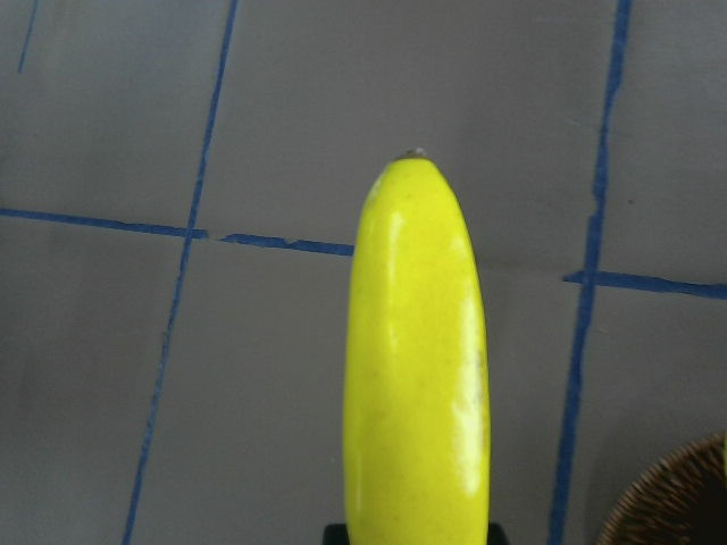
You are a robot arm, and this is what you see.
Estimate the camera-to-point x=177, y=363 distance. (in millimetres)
544 mm
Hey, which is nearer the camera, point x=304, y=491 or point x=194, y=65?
Point x=304, y=491
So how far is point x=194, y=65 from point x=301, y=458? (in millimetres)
447 mm
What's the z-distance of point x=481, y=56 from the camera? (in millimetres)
448 mm
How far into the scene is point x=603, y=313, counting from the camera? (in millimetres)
375 mm
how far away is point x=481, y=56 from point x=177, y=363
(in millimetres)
416 mm
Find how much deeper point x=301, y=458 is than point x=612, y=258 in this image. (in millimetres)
86 mm
